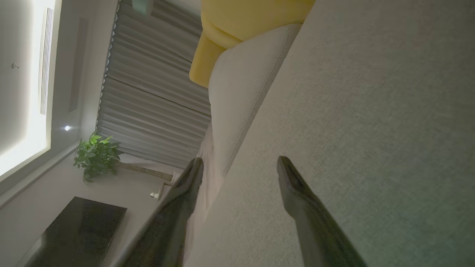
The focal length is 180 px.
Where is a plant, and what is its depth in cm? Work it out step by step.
Location: (96, 155)
Endpoints: (91, 182), (102, 137)
Size in pixels = √((102 − 91)² + (182 − 137)²) = 46 px
Actual size ≈ 76.9 cm
Distance from the camera = focal length × actual size / size in pixels = 180 × 76.9 / 46 = 300.9 cm
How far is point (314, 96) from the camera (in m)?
0.217
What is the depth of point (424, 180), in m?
0.103
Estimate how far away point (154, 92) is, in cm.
346.3
